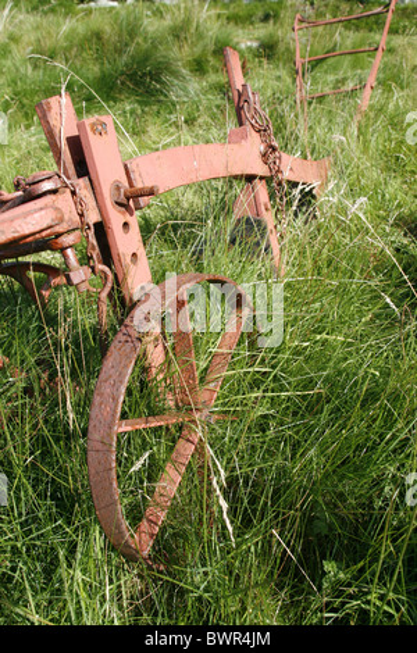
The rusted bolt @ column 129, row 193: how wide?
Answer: 0.02 meters.
